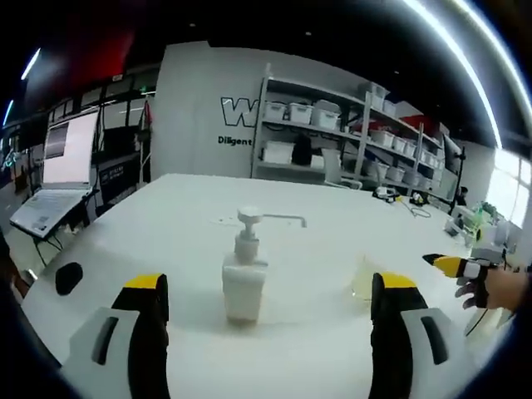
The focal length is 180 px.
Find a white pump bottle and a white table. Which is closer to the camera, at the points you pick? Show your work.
White pump bottle: pixel (244, 278), depth ≈ 21.3 cm
White table: pixel (166, 241), depth ≈ 41.7 cm
Depths: 21.3 < 41.7
Closer to the camera: white pump bottle
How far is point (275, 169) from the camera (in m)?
2.51
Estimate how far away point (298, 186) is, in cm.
114.6
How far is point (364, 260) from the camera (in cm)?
32.0
